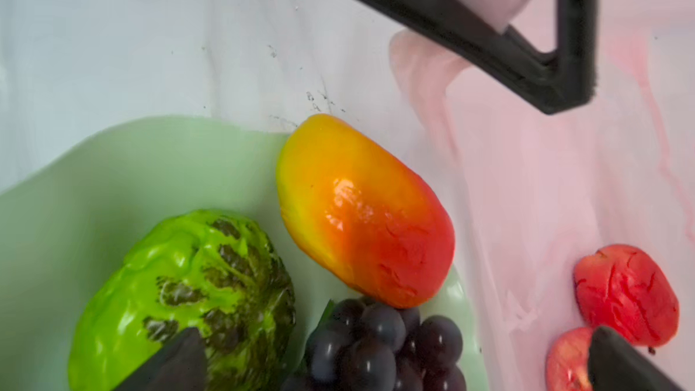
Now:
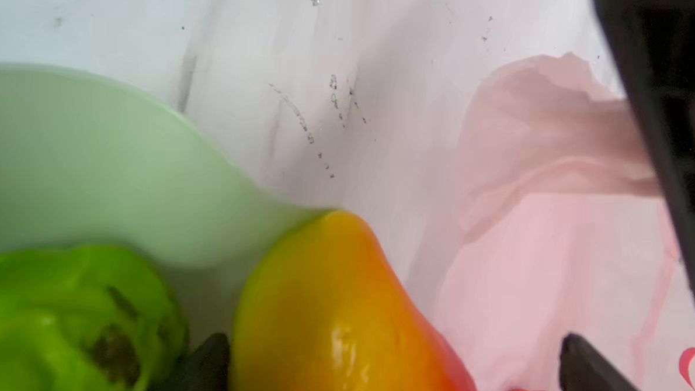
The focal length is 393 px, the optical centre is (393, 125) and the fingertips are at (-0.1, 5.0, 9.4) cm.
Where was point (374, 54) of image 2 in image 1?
[336, 68]
